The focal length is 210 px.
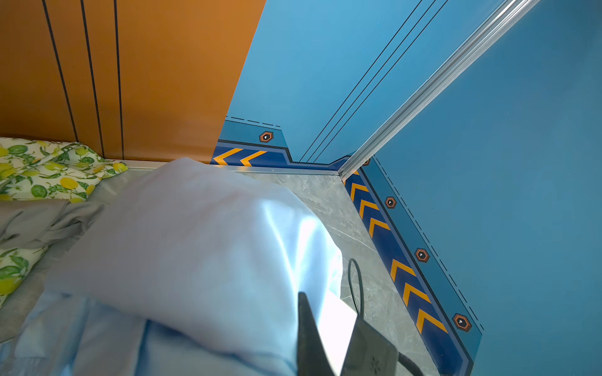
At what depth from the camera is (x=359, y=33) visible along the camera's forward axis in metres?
0.473

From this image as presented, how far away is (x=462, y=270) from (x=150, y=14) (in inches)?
36.66

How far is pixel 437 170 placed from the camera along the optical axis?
0.689m

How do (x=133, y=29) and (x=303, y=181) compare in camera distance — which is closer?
(x=133, y=29)

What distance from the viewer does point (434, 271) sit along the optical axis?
2.285 feet

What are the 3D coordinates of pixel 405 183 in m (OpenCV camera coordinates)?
(0.409, -0.003, 0.771)

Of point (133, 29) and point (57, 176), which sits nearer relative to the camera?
point (133, 29)

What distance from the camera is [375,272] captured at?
71.6cm

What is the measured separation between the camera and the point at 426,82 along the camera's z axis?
685mm

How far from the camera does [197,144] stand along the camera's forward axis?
559 mm

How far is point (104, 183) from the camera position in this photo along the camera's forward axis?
443 mm

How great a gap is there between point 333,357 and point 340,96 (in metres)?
0.613

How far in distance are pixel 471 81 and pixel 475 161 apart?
221mm

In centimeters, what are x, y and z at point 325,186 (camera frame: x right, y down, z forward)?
(12.5, 0.8, 83.5)

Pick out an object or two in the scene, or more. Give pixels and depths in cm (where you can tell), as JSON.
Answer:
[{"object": "raised cloth", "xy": [195, 243]}, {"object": "matte grey garment", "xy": [42, 224]}, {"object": "lemon-print garment", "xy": [49, 169], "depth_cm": 37.5}]

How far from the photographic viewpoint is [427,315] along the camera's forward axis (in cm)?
71.3

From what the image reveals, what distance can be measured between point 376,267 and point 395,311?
131 mm

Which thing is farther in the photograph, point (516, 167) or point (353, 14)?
point (516, 167)
